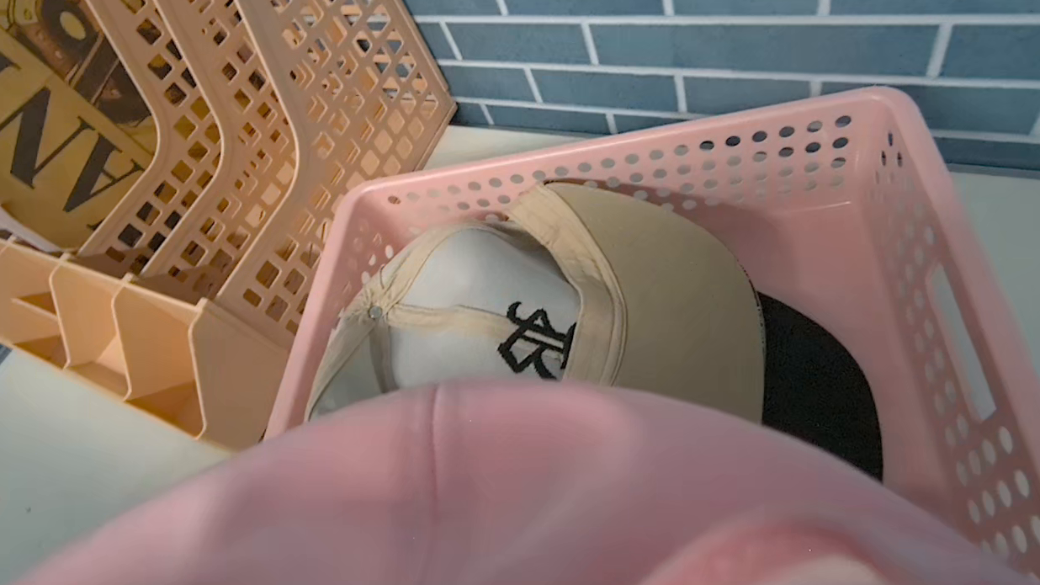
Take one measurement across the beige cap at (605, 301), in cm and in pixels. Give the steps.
True span ~ 22.1 cm
Edge pixels: (354, 300), (758, 303)
Apparent span = sqrt((758 - 354)**2 + (303 - 300)**2) = 404 px
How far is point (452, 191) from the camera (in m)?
0.379
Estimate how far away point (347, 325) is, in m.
0.319
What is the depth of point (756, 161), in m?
0.344
